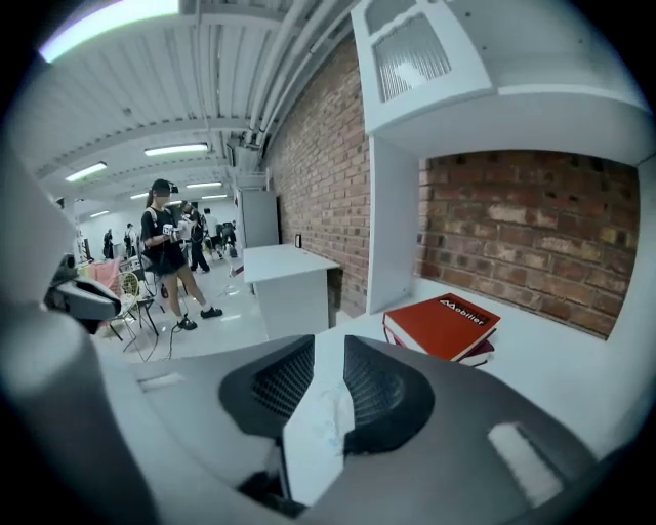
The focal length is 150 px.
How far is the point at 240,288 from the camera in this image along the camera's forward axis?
92.61 inches

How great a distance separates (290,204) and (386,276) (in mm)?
1674

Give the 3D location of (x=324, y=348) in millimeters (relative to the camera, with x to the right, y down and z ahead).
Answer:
(-14, 210, 338)

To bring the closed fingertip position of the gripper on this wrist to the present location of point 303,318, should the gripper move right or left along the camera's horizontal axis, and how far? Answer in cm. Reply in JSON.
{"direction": "left", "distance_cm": 17.5}

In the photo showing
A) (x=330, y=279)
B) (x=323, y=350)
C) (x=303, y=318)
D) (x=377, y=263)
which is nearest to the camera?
(x=323, y=350)

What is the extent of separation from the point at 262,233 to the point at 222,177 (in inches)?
139.17

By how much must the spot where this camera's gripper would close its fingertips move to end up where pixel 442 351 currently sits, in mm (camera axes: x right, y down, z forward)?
(195, 100, 97)

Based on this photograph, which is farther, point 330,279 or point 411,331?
point 330,279

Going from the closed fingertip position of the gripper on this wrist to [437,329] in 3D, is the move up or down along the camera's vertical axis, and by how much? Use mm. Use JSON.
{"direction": "down", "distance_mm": 85}

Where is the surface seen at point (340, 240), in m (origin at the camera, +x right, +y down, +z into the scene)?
(0.071, -0.133, 1.043)

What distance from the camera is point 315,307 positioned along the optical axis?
104.6 cm

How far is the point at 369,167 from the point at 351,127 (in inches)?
12.71

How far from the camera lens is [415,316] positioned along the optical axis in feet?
1.004

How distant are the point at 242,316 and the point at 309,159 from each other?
183.5cm

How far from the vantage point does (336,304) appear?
4.011 feet

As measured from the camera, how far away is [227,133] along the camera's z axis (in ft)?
7.125

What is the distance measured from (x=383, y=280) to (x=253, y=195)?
2188mm

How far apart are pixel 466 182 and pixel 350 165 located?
64.2 cm

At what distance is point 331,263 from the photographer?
1.115m

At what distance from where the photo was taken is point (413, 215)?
0.476 meters

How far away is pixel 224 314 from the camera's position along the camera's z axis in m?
1.639

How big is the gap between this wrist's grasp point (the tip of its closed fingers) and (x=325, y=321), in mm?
1101

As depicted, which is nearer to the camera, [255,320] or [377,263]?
[377,263]

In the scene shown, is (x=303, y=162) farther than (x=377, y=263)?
Yes

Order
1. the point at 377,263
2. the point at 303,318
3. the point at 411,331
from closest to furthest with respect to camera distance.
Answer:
the point at 411,331, the point at 377,263, the point at 303,318

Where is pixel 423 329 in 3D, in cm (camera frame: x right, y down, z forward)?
(18.4, 13.7, 26.2)

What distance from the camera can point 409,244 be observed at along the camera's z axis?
495 millimetres
